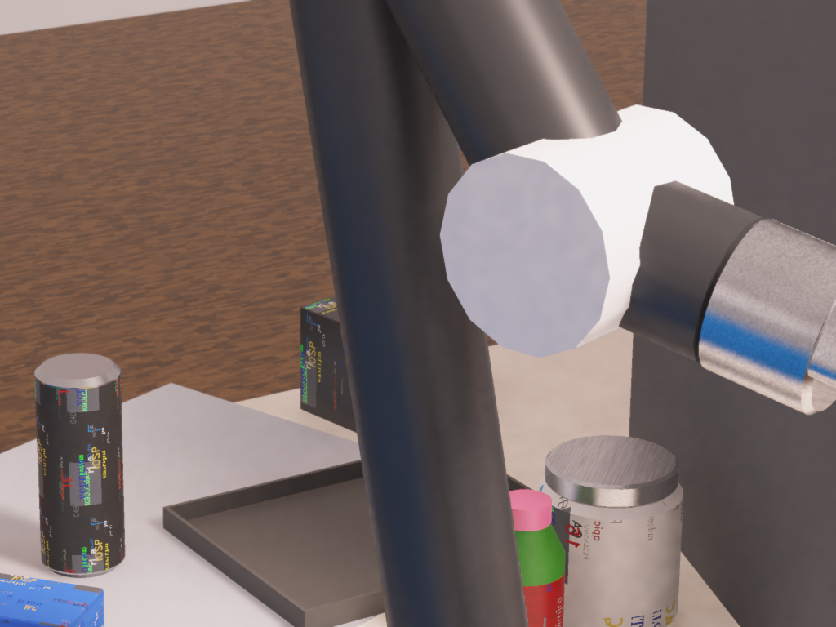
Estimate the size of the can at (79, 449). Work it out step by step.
True span ≈ 14.0 cm
Endpoints: (76, 353), (84, 577)
Span in pixels = √((84 − 76)² + (577 − 353)²) = 224 px
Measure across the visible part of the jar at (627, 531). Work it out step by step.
True span ≈ 7.7 cm
Endpoints: (555, 531), (681, 531)
Span in pixels = 681 − 555 = 126 px
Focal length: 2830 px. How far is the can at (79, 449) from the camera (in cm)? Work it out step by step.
Distance from the camera = focal length × true span / span in pixels = 2830 × 14.0 / 224 = 176.9 cm
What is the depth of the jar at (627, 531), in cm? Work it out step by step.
Distance from the camera = focal length × true span / span in pixels = 2830 × 7.7 / 126 = 172.9 cm
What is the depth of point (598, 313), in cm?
115.5
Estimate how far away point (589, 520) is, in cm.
167.1
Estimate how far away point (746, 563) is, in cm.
170.5
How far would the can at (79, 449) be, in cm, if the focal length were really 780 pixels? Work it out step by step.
Distance from the camera = focal length × true span / span in pixels = 780 × 14.0 / 224 = 48.8 cm
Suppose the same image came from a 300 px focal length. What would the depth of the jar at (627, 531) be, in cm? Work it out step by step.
Distance from the camera = focal length × true span / span in pixels = 300 × 7.7 / 126 = 18.3 cm
